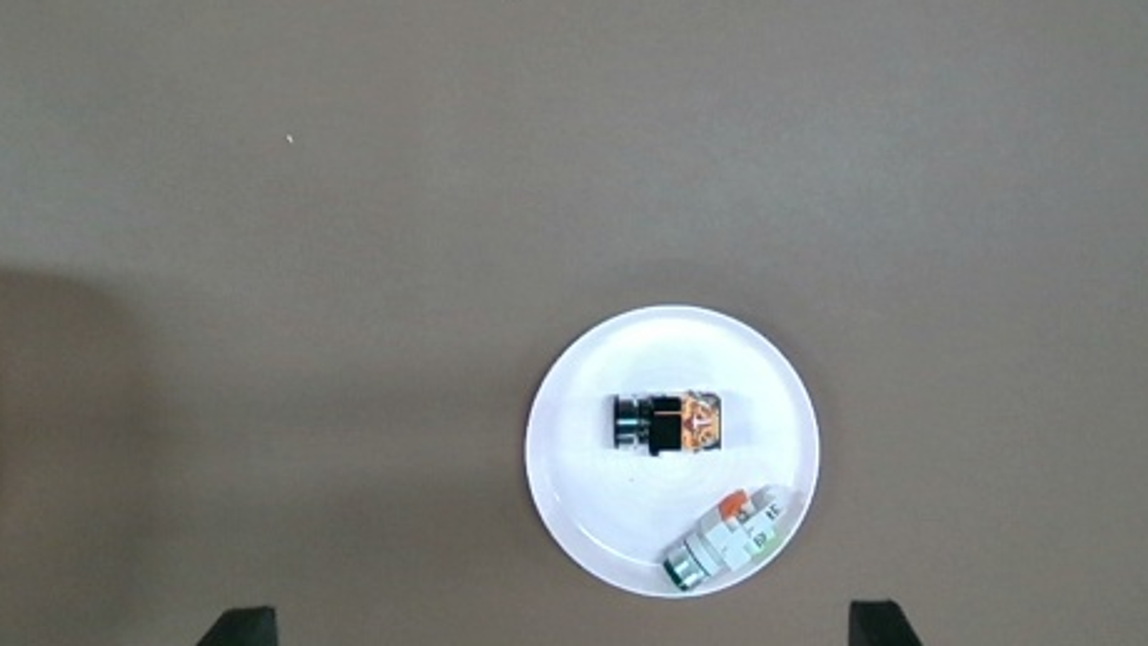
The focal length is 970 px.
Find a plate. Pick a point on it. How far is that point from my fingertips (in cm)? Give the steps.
Where the fingertips would meet: pixel (563, 622), depth ~ 16.4 cm
Plate: pixel (617, 505), depth ~ 61.7 cm
Forward = object depth - fingertip depth = 61.7 - 16.4 = 45.3 cm
Right of the fingertips ~ 0.5 cm
Down from the fingertips ~ 9.0 cm
Distance = sqrt(forward**2 + right**2 + down**2) = sqrt(45.3**2 + 0.5**2 + 9.0**2) = 46.2 cm
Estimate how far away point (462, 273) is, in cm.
62.3
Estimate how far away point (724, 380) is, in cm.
61.5
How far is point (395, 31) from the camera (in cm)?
62.2
